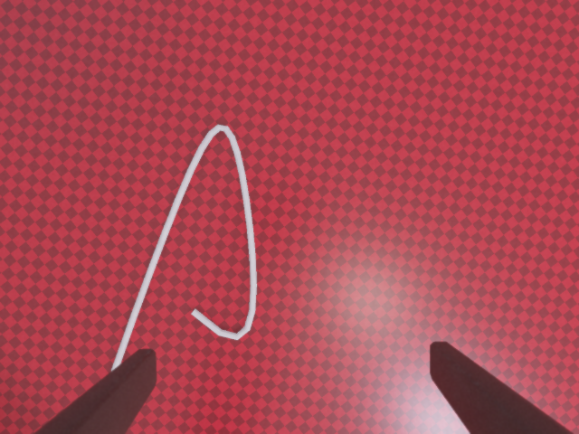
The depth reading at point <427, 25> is 35.3 cm.
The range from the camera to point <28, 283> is 35.2 cm.
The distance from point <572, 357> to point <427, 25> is 32.5 cm.
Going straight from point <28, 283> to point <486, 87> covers 43.3 cm.
